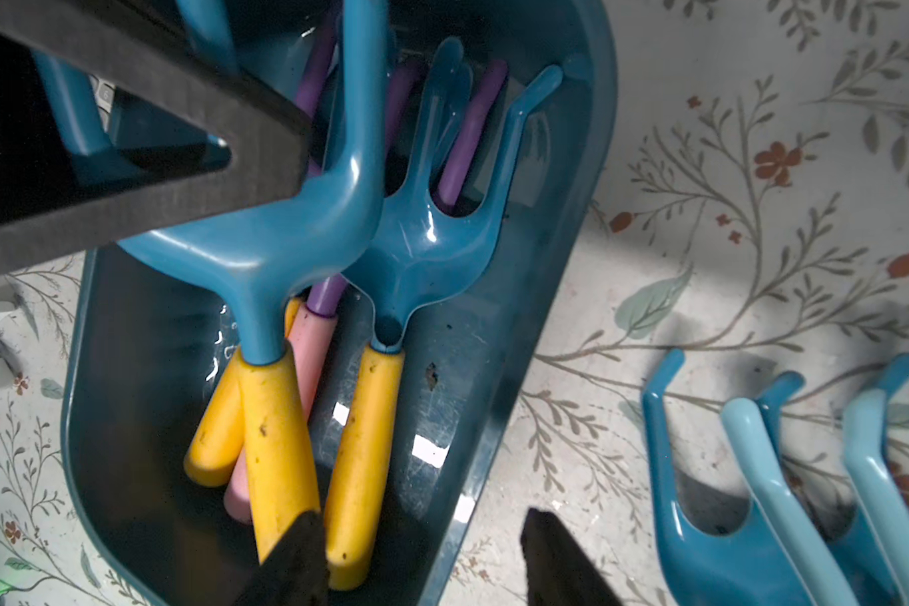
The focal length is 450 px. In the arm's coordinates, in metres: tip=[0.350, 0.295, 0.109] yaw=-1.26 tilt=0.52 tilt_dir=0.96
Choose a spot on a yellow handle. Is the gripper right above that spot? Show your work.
Yellow handle: pixel (354, 499)
Going straight down, the gripper lands at: (473, 464)
Gap right in the image ≈ -0.056 m
Gap up in the image ≈ -0.036 m
Image right, in the arm's axes = (cos(yaw), sin(yaw)) = (cos(-1.26), sin(-1.26)) = (0.306, -0.952)
Image up, in the arm's axes = (-sin(yaw), cos(yaw)) = (0.952, 0.306)
Move = gap right × image right + gap up × image up = -0.056 × (0.306, -0.952) + (-0.036) × (0.952, 0.306) = (-0.051, 0.042) m
Goal = tip + move = (0.350, 0.295) + (-0.051, 0.042) = (0.299, 0.337) m
Distance to move = √((-0.051)² + 0.042²) = 0.066 m
Lined up (within 0.02 m)? 0.066 ≥ 0.02, so no
